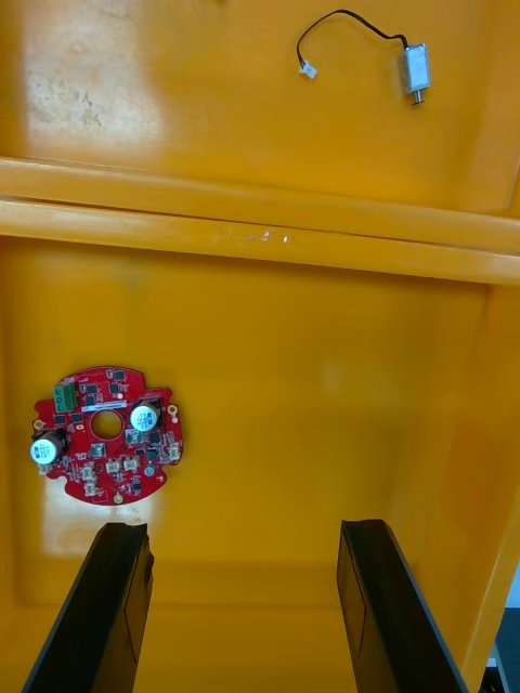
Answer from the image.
The round red circuit board at (105, 436) measures 9 centimeters across.
From the viewpoint of this photo, the yellow bin at (313, 368) is 28 centimeters away.
Taking depth into account, the round red circuit board at (105, 436) and the yellow bin at (313, 368) are 14 centimeters apart.
The camera is separated from the round red circuit board at (105, 436) by 27 centimeters.
